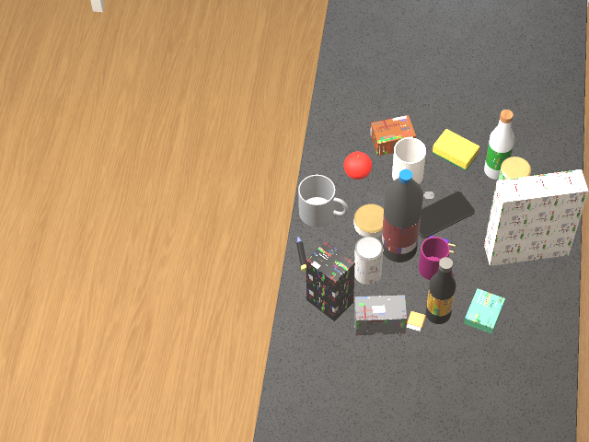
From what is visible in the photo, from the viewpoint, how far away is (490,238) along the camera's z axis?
3.06m

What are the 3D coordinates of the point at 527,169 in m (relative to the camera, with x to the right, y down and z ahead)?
(0.570, -0.125, 3.133)

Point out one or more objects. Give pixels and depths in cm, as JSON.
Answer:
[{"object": "mug", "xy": [318, 201], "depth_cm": 322.3}, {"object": "can", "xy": [368, 260], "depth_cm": 299.2}]

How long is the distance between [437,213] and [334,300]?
40.8cm

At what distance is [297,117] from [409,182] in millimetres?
1566

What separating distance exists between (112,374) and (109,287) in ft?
1.00

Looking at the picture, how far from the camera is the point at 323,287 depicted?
2.95 m

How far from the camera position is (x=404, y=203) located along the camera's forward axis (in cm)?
292.1

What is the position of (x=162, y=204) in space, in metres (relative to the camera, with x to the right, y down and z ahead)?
(-0.436, -0.053, 4.231)

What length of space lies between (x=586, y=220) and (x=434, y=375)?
1121 millimetres

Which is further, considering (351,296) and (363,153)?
(363,153)

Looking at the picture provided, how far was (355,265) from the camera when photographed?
3053 millimetres

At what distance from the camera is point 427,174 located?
3.27 meters

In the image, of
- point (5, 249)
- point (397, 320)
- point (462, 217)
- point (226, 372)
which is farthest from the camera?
point (5, 249)

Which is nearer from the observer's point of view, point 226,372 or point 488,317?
point 488,317

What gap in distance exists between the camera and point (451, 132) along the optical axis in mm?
3293

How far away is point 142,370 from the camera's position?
390.3 centimetres

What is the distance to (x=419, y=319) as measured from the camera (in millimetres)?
3029
